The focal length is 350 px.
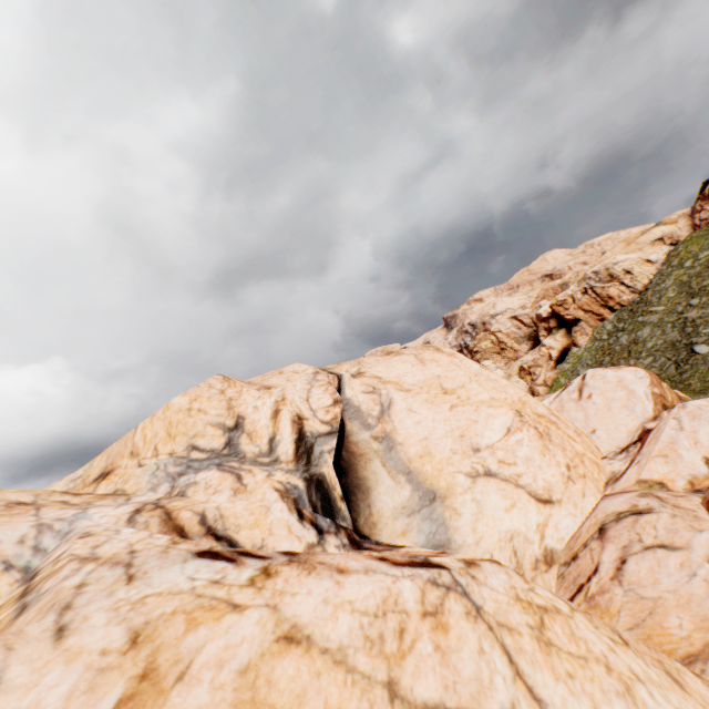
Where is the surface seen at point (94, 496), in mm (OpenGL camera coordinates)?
(-4692, -2571, -6402)

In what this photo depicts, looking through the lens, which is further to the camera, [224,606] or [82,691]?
[224,606]

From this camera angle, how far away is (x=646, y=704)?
12.0ft

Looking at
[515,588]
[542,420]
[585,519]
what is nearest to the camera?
[515,588]

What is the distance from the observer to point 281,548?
5.89 metres

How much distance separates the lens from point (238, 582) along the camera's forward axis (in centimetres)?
394

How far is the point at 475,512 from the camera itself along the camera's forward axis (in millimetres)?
9102

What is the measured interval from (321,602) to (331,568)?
724 millimetres

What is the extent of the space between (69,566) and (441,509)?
25.1 ft

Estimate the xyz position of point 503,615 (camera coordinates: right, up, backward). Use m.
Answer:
(1.78, -3.11, -4.23)

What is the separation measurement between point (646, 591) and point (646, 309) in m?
41.5

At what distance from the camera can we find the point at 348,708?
9.60 ft

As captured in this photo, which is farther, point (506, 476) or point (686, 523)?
point (506, 476)

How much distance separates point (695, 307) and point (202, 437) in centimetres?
4203

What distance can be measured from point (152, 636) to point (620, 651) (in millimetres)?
5193

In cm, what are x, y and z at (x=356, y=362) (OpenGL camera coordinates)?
(7, -34, -1430)

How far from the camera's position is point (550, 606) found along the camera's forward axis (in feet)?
15.0

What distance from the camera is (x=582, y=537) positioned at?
834cm

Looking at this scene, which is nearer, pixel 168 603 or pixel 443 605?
pixel 168 603

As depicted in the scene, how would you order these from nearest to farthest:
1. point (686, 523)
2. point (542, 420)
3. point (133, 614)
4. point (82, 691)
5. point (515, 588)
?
1. point (82, 691)
2. point (133, 614)
3. point (515, 588)
4. point (686, 523)
5. point (542, 420)

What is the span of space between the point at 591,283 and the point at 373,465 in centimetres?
4641

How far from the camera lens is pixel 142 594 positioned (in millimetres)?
3584

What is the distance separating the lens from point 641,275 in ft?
137
